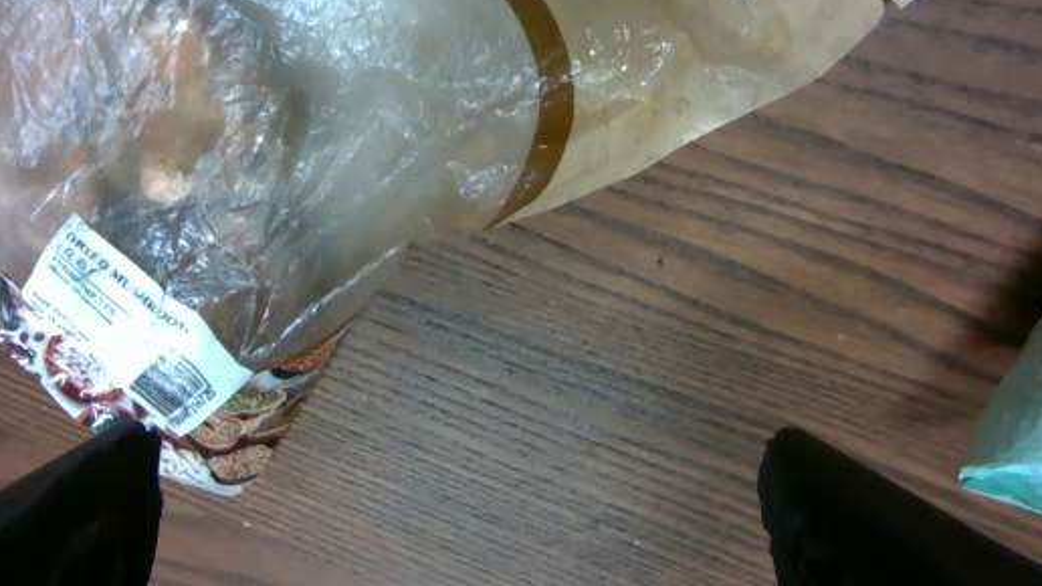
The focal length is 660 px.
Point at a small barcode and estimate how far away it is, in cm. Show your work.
Position in the image: (170, 384)
Opposite edges: (151, 366), (195, 410)
Size in pixels = √((195 − 151)² + (410 − 366)²) = 62 px
Actual size ≈ 1.4 cm
Distance = focal length × actual size / size in pixels = 660 × 1.4 / 62 = 14.9 cm
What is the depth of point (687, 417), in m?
0.15
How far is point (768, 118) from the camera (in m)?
0.13
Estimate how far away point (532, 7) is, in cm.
11.3
